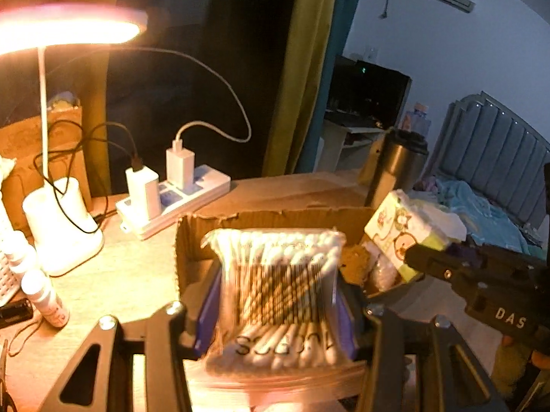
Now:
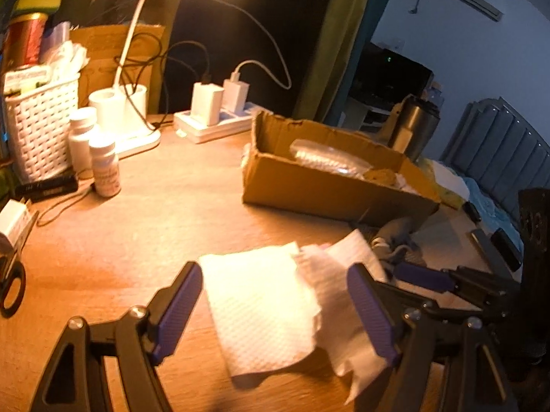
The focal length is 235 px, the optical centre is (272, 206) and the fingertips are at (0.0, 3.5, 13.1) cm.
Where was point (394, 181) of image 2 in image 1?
[367, 261]
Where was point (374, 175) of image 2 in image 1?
[343, 260]
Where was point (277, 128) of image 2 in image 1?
[209, 229]
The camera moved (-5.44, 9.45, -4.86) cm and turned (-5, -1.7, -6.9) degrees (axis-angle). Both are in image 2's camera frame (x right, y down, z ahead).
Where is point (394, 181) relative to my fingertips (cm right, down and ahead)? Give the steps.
In image 1: (367, 261)
Lens distortion: too large to triangulate
Depth ≈ 29.5 cm
Right of the camera ≈ 17.0 cm
Down from the camera ≈ -3.5 cm
Offset = (right, down, depth) - fingertips = (17.0, -3.5, 29.5) - (0.0, 3.5, 13.1) = (17.0, -7.0, 16.4) cm
If I closed now, would that point be between the fingertips? no
